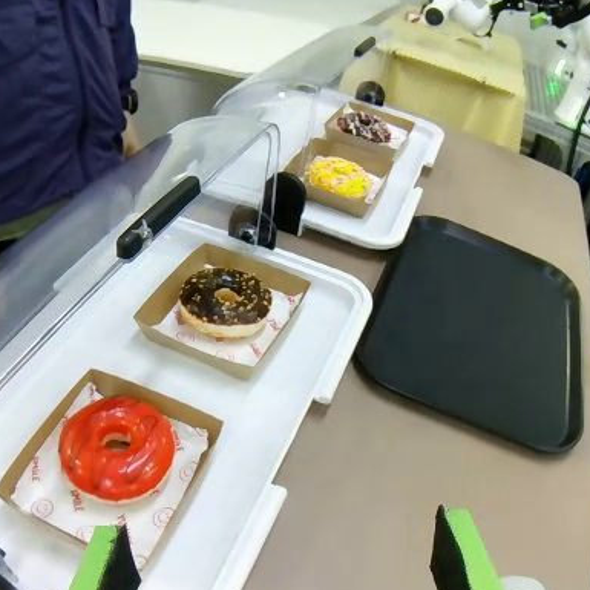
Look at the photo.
To grasp the red-glazed donut, the gripper must open about 8.7 cm.
From the lens, the red-glazed donut is about 40.5 cm away.
The camera is separated from the black tray by 59.7 cm.
